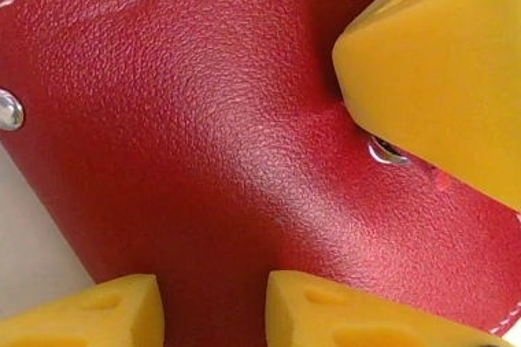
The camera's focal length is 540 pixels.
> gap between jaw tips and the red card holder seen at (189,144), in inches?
1.1
